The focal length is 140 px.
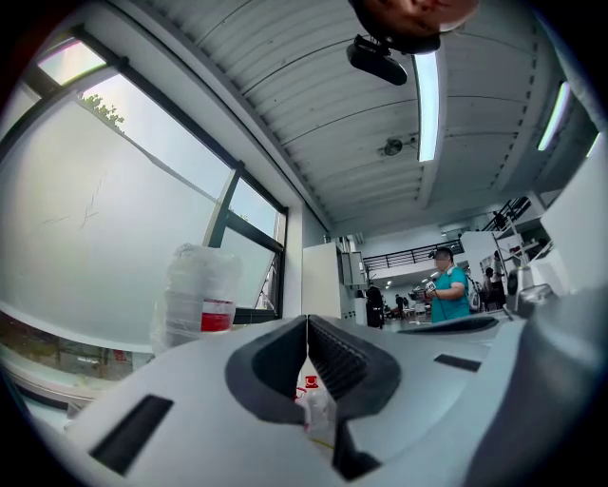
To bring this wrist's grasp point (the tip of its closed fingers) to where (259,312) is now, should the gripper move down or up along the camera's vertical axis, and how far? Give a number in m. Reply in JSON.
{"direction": "down", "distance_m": 0.586}

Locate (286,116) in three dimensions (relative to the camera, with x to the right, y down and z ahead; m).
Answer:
(-0.181, -1.318, 1.187)

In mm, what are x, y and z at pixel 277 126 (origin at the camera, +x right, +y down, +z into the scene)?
(-281, -1273, 1277)

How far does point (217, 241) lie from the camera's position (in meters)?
1.01

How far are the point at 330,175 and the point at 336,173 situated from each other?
9.7 cm

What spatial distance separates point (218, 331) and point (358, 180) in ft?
7.38

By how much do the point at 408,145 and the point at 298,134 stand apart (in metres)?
1.35

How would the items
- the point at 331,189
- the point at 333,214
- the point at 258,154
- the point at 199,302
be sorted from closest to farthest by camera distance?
the point at 199,302 → the point at 258,154 → the point at 331,189 → the point at 333,214

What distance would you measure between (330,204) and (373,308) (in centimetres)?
205.5

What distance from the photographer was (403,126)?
114.1 centimetres

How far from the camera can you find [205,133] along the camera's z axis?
39.92 inches

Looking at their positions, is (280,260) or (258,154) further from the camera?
(280,260)

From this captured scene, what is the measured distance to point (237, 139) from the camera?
1.13 m

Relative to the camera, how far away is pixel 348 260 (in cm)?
160.0

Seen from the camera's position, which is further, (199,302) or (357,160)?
(357,160)

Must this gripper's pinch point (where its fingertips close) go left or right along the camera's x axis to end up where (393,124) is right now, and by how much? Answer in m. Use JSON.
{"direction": "right", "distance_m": 0.971}

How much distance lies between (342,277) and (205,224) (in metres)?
1.40

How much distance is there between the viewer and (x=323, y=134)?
1365 millimetres

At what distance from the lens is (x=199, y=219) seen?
0.97 m

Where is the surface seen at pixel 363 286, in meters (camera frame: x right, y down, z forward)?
(0.836, 0.601, 1.894)

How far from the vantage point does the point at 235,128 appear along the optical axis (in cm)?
103.7

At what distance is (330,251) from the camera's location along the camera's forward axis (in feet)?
4.89

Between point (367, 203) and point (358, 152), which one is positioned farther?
point (367, 203)

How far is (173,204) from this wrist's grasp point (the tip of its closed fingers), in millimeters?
1196

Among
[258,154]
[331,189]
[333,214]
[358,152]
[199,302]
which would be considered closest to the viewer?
[199,302]

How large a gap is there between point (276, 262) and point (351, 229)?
1.69 meters

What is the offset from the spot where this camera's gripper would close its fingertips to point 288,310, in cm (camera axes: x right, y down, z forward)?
(-17.6, 66.1, 134.7)
